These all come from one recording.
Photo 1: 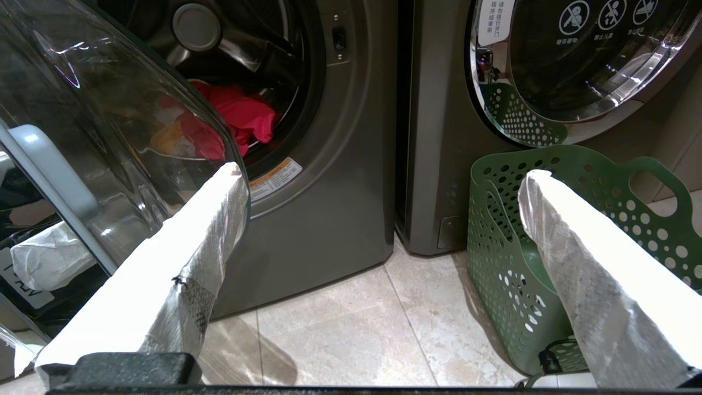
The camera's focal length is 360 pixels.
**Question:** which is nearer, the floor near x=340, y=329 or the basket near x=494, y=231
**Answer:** basket

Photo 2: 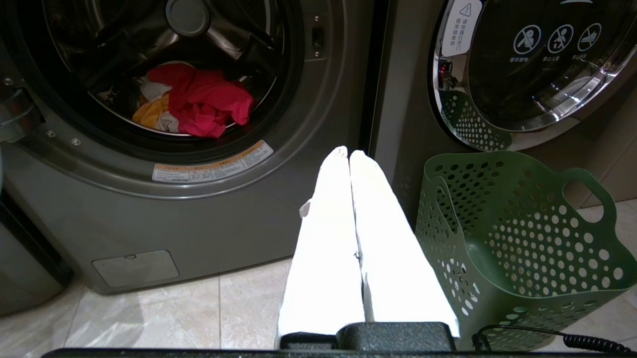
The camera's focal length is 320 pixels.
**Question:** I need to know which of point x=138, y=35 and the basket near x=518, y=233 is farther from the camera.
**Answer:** point x=138, y=35

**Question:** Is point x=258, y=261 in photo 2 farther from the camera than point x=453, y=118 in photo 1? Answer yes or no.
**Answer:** yes

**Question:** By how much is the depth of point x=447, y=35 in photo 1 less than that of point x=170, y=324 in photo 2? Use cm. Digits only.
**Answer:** 17.5

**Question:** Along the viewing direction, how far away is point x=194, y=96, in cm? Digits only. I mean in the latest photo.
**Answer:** 69.6

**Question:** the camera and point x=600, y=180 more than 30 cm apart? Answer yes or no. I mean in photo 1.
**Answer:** yes

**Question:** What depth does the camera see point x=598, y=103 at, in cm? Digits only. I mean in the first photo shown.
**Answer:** 72.0

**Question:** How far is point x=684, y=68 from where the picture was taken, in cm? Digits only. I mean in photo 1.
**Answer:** 74.4

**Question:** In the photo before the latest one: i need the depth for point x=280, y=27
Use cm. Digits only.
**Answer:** 98.6

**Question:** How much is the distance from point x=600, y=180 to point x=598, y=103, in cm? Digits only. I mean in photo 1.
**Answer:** 15.5

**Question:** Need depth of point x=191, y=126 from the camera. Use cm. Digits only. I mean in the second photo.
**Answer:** 69.4

